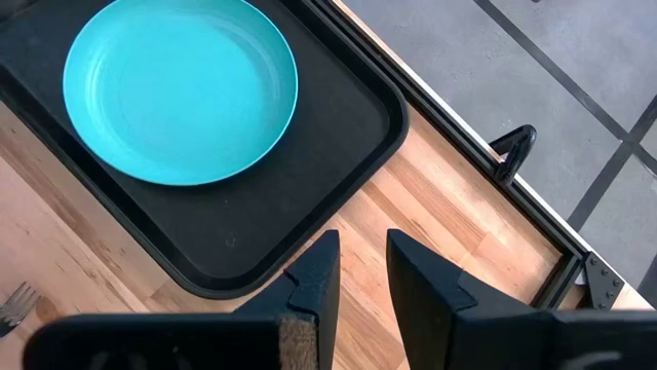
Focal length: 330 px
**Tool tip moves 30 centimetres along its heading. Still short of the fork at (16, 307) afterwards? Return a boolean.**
false

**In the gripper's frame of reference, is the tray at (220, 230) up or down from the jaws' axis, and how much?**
12.8 centimetres down

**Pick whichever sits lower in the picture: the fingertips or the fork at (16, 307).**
the fork at (16, 307)

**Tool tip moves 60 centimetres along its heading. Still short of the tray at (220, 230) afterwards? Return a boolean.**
false

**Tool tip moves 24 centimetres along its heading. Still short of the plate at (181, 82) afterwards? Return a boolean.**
true

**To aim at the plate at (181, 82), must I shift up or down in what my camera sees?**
up

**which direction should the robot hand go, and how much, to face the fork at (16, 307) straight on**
33.1 centimetres left, 17.6 centimetres down

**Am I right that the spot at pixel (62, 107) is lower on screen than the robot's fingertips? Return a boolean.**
false

